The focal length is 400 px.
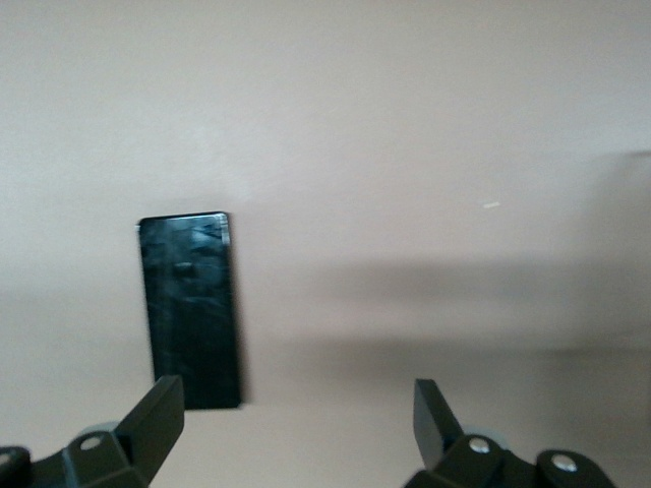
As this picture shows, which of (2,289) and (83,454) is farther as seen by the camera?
(2,289)

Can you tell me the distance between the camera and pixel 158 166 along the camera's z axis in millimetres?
317

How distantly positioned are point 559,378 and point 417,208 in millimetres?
177

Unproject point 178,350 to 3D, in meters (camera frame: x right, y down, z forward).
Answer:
(-0.123, 0.086, 0.322)

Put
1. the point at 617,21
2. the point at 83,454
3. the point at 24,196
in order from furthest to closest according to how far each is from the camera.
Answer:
the point at 24,196, the point at 617,21, the point at 83,454

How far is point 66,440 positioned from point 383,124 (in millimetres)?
379

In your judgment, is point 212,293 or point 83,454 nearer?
point 83,454

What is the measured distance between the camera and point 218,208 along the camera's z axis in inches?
12.48

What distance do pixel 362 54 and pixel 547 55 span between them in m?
0.139

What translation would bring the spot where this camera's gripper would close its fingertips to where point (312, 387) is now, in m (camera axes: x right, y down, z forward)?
(-0.002, 0.057, 0.159)

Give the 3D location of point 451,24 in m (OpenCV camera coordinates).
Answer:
(0.093, -0.167, 0.296)

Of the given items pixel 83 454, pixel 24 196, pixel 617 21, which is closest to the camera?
pixel 83 454

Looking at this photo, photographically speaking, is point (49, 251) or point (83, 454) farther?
point (49, 251)

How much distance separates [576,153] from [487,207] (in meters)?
0.078

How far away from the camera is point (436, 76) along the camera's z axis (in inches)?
11.77

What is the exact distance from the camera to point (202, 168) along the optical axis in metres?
0.315

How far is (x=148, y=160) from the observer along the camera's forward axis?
1.041 ft

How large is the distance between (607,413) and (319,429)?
23.1 centimetres

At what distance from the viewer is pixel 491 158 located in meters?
0.301

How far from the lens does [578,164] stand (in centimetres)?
29.8

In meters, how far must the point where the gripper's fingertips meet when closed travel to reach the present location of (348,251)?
0.161

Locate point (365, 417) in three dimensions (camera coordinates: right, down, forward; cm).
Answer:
(3.1, 14.1, 32.2)

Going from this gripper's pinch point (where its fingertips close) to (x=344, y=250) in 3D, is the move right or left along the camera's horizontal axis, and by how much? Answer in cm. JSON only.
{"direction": "right", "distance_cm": 2.4}

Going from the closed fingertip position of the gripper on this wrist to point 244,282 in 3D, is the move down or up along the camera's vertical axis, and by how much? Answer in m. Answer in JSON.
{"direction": "up", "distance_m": 0.030}

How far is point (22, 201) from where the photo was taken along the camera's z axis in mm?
326

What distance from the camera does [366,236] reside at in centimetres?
31.1

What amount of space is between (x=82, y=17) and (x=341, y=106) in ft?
0.718
